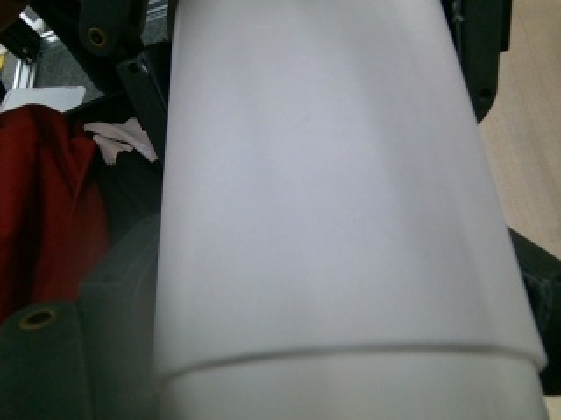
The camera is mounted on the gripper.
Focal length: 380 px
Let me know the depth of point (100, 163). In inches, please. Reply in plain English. The camera is 11.1 in from point (100, 163).
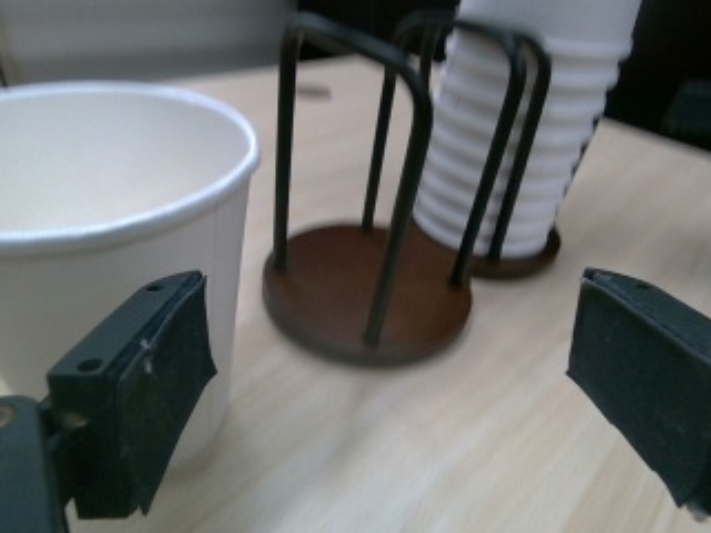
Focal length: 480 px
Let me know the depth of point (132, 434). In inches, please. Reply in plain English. The camera is 2.6 in from point (132, 434).
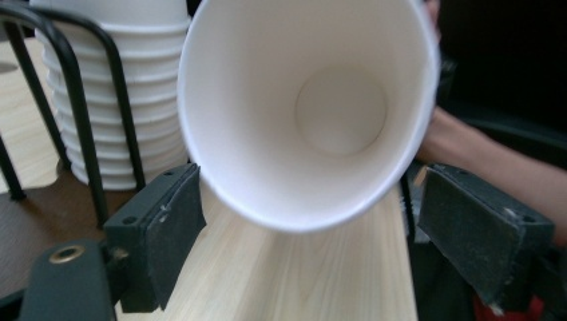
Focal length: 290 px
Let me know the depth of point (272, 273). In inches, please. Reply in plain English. The camera is 7.5 in from point (272, 273).
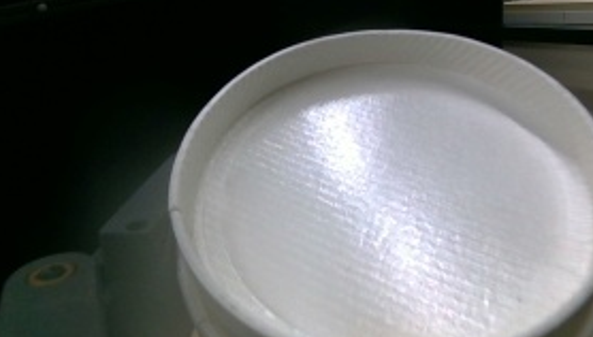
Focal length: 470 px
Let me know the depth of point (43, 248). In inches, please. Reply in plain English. The camera is 47.5 in from point (43, 248).
